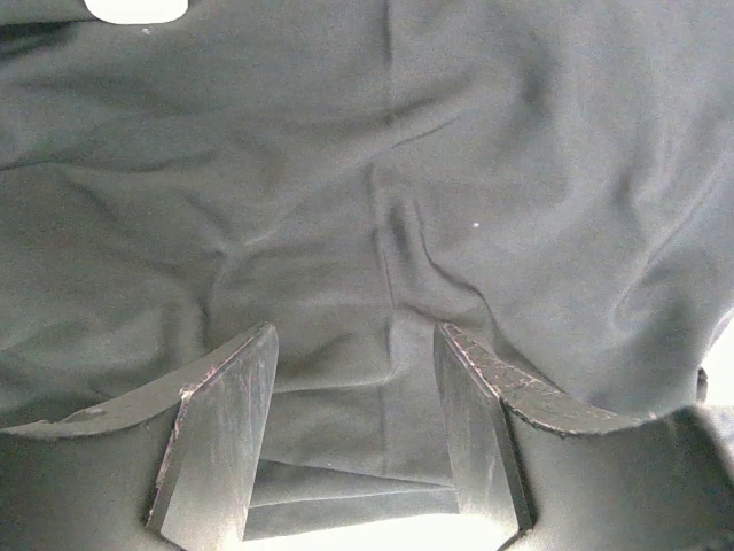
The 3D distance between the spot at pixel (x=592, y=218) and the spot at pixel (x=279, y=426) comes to 7.7 in.
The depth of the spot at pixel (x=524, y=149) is 8.3 in.
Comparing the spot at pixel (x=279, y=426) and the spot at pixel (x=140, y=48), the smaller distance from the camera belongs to the spot at pixel (x=140, y=48).
